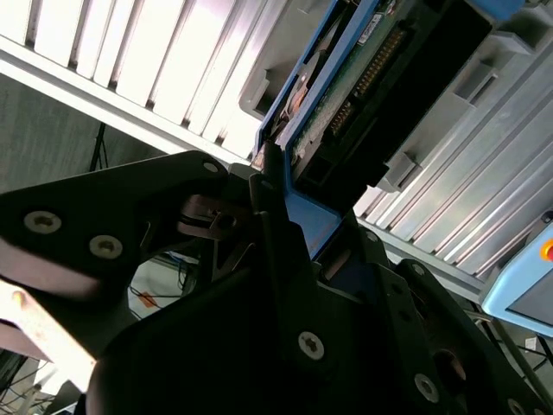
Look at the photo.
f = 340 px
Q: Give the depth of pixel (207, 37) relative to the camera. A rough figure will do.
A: approx. 13 inches
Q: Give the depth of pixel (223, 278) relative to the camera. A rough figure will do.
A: approx. 3 inches
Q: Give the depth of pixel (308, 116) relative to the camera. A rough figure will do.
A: approx. 6 inches
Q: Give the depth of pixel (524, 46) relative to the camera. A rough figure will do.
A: approx. 11 inches
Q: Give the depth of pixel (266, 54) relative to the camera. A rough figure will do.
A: approx. 13 inches
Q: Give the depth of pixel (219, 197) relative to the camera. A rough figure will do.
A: approx. 4 inches
